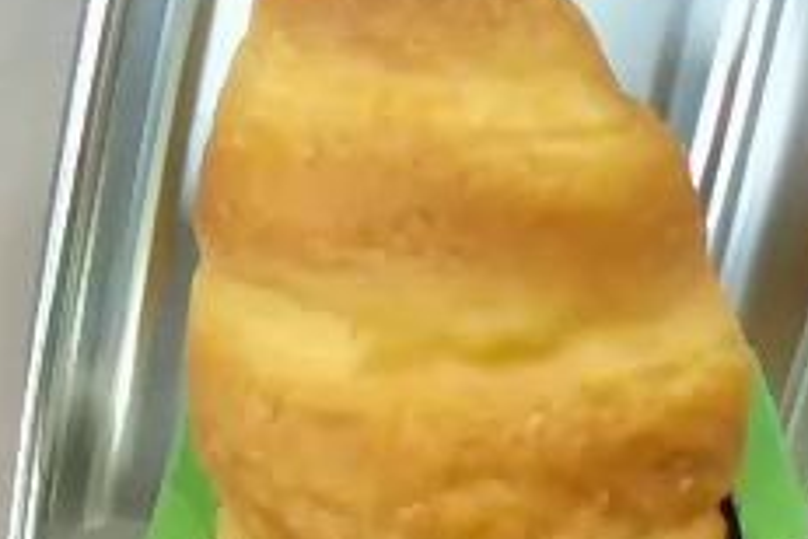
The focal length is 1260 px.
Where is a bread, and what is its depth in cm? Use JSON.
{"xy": [463, 337], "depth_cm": 10.3}
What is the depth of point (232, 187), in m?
0.109
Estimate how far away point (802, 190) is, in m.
0.215
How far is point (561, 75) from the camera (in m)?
0.108
